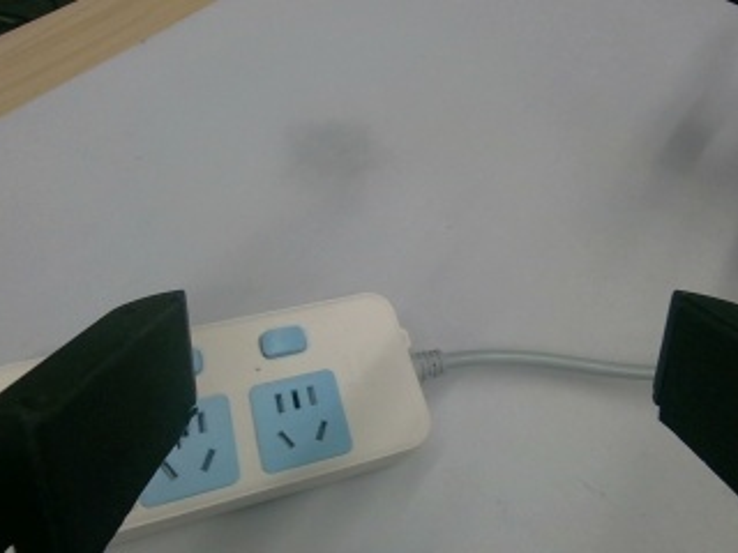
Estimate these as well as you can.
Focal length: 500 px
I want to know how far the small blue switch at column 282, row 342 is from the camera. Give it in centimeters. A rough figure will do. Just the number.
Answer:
21
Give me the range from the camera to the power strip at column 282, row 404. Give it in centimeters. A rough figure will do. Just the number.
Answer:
20
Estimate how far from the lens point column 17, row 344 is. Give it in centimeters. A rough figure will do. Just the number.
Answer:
23
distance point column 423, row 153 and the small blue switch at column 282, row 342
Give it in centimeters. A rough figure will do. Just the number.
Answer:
16
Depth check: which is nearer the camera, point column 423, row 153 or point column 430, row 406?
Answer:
point column 430, row 406
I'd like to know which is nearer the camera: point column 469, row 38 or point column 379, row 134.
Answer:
point column 379, row 134
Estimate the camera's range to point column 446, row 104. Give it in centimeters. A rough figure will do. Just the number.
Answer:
34
